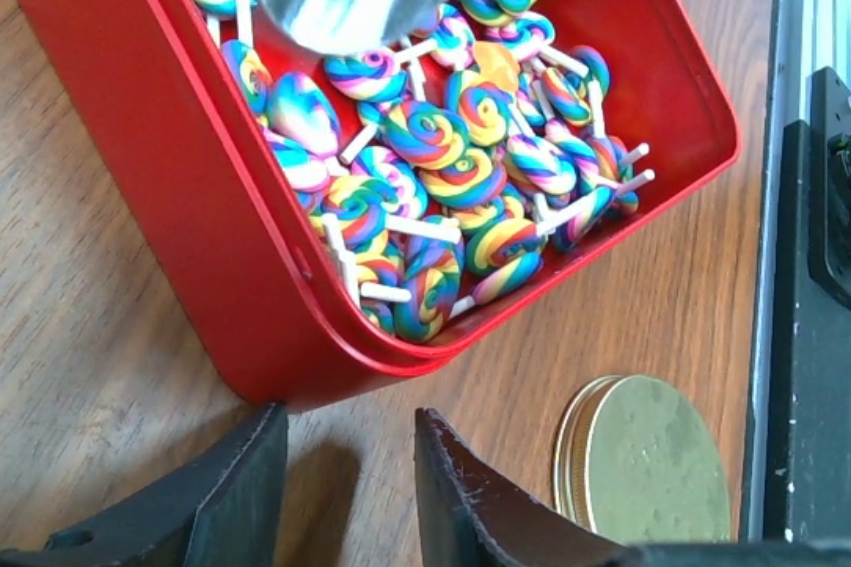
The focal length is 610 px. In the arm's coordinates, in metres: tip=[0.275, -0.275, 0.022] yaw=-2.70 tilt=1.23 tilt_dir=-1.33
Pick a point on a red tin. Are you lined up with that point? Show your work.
Red tin: pixel (156, 143)
Going straight down, the gripper lands at: (324, 430)
Offset right in the picture ≈ -0.053 m
Offset up in the picture ≈ 0.051 m
Picture right, in the arm's axes = (cos(yaw), sin(yaw)) = (cos(-2.70), sin(-2.70)) = (-0.904, -0.427)
Picture up, in the arm's axes = (-sin(yaw), cos(yaw)) = (0.427, -0.904)
Move = offset right × picture right + offset up × picture up = -0.053 × (-0.904, -0.427) + 0.051 × (0.427, -0.904) = (0.070, -0.023) m
New position = tip + move = (0.275, -0.275) + (0.070, -0.023) = (0.345, -0.298) m
Distance to move = √(0.070² + (-0.023)²) = 0.074 m
Lined up (within 0.02 m)? 0.074 ≥ 0.02, so no
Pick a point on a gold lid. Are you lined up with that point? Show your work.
Gold lid: pixel (649, 457)
Going straight down, the gripper lands at: (324, 430)
Offset right in the picture ≈ 0.122 m
Offset up in the picture ≈ -0.001 m
Picture right, in the arm's axes = (cos(yaw), sin(yaw)) = (cos(-2.70), sin(-2.70)) = (-0.904, -0.427)
Picture up, in the arm's axes = (-sin(yaw), cos(yaw)) = (0.427, -0.904)
Move = offset right × picture right + offset up × picture up = 0.122 × (-0.904, -0.427) + (-0.001) × (0.427, -0.904) = (-0.111, -0.051) m
New position = tip + move = (0.275, -0.275) + (-0.111, -0.051) = (0.164, -0.326) m
Distance to move = √((-0.111)² + (-0.051)²) = 0.122 m
Lined up (within 0.02 m)? 0.122 ≥ 0.02, so no
